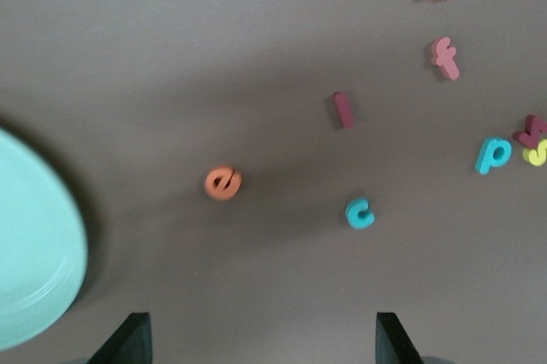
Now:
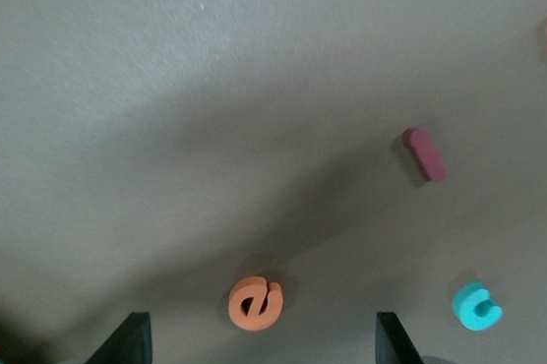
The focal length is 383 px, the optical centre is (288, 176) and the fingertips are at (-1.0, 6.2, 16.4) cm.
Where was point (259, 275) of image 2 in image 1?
[229, 165]
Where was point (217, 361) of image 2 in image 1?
[192, 215]
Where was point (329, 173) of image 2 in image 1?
[282, 111]
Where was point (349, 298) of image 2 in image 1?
[282, 192]
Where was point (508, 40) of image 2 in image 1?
[406, 50]
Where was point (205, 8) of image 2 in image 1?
out of view
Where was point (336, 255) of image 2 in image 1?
[278, 163]
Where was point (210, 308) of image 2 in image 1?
[193, 180]
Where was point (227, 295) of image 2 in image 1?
[206, 173]
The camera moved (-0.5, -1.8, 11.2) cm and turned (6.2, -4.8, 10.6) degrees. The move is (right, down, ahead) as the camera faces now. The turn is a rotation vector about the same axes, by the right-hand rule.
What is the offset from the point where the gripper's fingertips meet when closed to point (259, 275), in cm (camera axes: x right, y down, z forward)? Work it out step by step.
Match in image 1: (229, 165)
Lens distortion: small
With the camera's turn undone = (229, 165) rotated by (-6.2, 4.8, -10.6) degrees = (264, 214)
Parallax in y = 214 - 275 = -61 px
Pixels from centre = 214 - 176 = 38 px
Depth = (focal length * move down - pixels from centre * move ahead) / parallax = (383 * (-1.8) - 38 * 11.2) / (-61) = (-689.4 - 425.6) / (-61) = -1115 / (-61) = 18.3 cm
Right of the camera = (x - centre x) * depth / focal length = (259 - 288) * 18.3 / 383 = -1.4 cm
Down from the camera = (y - centre y) * depth / focal length = (275 - 176) * 18.3 / 383 = 4.7 cm
From the fingertips = (right, down, depth) - fingertips = (-1.4, 4.7, 18.3) - (-1.0, 6.2, 16.4) = (-0.4, -1.5, 1.9) cm
Is that point where the fingertips would close? no
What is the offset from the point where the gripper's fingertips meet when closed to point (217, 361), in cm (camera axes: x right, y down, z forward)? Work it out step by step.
Match in image 1: (192, 215)
Lens distortion: small
With the camera's turn undone = (192, 215) rotated by (-6.2, 4.8, -10.6) degrees = (236, 271)
Parallax in y = 271 - 361 = -90 px
Pixels from centre = 271 - 176 = 95 px
Depth = (focal length * move down - pixels from centre * move ahead) / parallax = (383 * (-1.8) - 95 * 11.2) / (-90) = (-689.4 - 1064) / (-90) = -1753.4 / (-90) = 19.5 cm
Right of the camera = (x - centre x) * depth / focal length = (217 - 288) * 19.5 / 383 = -3.6 cm
Down from the camera = (y - centre y) * depth / focal length = (361 - 176) * 19.5 / 383 = 9.4 cm
From the fingertips = (right, down, depth) - fingertips = (-3.6, 9.4, 19.5) - (-1.0, 6.2, 16.4) = (-2.6, 3.2, 3.1) cm
Is that point where the fingertips would close? no
